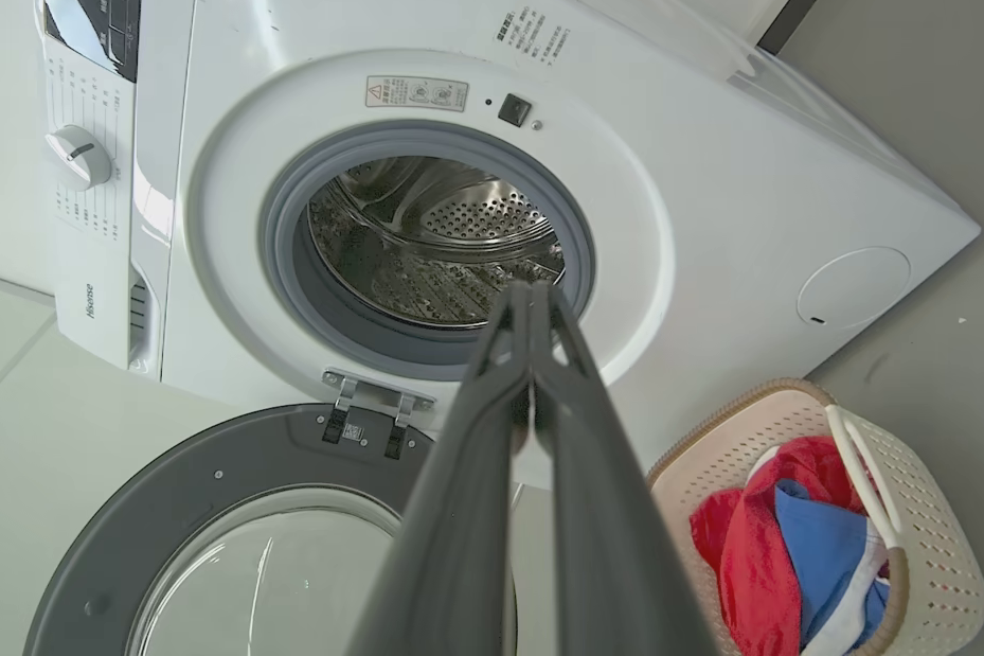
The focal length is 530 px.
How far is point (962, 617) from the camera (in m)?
0.380
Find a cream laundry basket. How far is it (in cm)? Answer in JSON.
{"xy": [788, 410], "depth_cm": 53.7}
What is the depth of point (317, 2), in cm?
36.9
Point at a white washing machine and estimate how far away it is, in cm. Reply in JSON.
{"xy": [393, 113], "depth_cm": 44.0}
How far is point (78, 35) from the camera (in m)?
0.396
